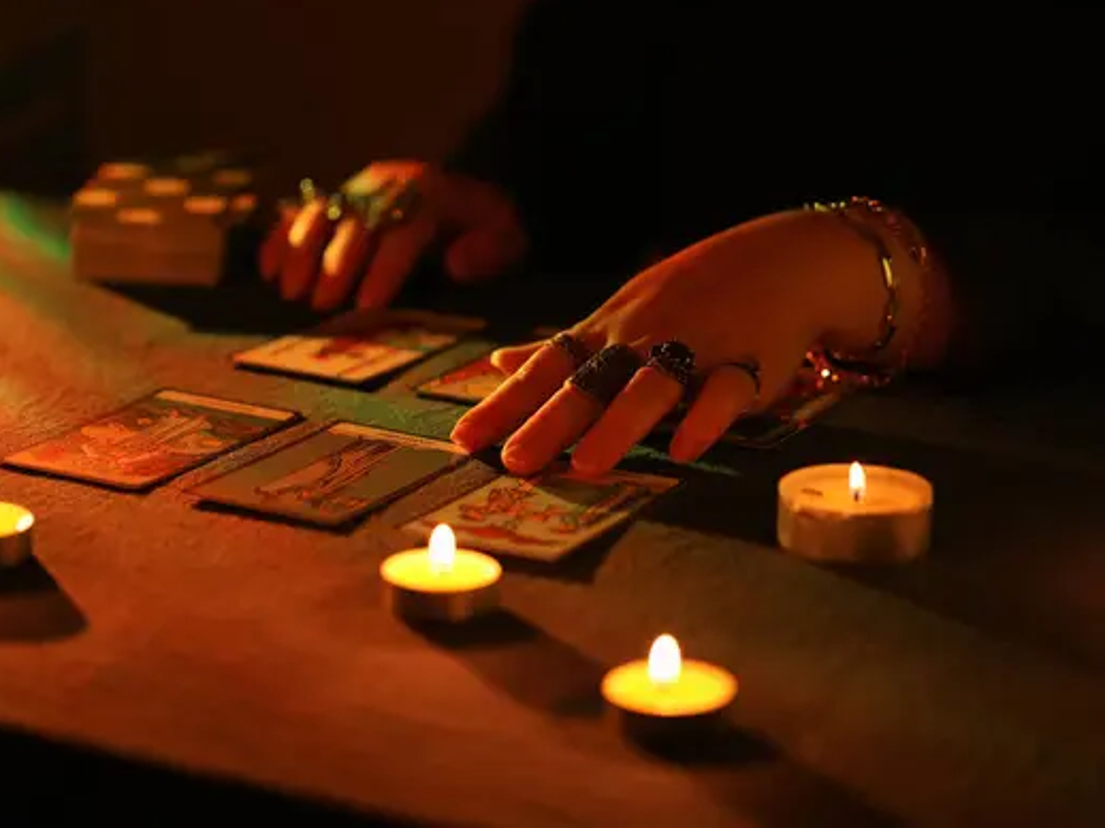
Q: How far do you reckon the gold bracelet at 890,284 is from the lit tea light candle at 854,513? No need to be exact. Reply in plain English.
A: From the gold bracelet at 890,284 to the lit tea light candle at 854,513 it is 0.20m.
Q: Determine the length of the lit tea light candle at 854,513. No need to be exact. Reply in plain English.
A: At full length, the lit tea light candle at 854,513 measures close to 0.05m.
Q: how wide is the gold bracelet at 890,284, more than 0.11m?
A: no
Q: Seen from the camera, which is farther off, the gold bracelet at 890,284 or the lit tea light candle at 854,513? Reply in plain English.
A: Comparing how far the gold bracelet at 890,284 and the lit tea light candle at 854,513 are from the camera, the farther is the gold bracelet.
